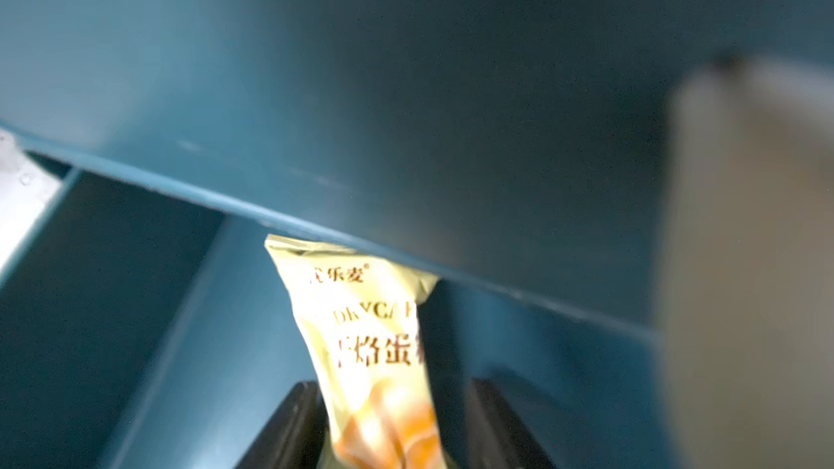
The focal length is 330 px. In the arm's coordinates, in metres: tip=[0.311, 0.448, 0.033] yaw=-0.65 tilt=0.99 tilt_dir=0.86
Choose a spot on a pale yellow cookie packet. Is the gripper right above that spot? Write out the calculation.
Pale yellow cookie packet: at (349, 336)
Going straight down, the gripper lands at: (385, 403)
Gap right in the picture ≈ -0.010 m
Gap up in the picture ≈ 0.014 m
Picture right, in the arm's axes = (cos(yaw), sin(yaw)) = (cos(-0.65), sin(-0.65)) = (0.796, -0.605)
Picture up, in the arm's axes = (-sin(yaw), cos(yaw)) = (0.605, 0.796)
Move = gap right * picture right + gap up * picture up = -0.010 * (0.796, -0.605) + 0.014 * (0.605, 0.796) = (0.001, 0.017) m
Target = tip + move = (0.311, 0.448) + (0.001, 0.017) = (0.312, 0.465) m
Length of the move = sqrt(0.001^2 + 0.017^2) = 0.017 m
Lined up (within 0.02 m)? 0.017 < 0.02, so yes
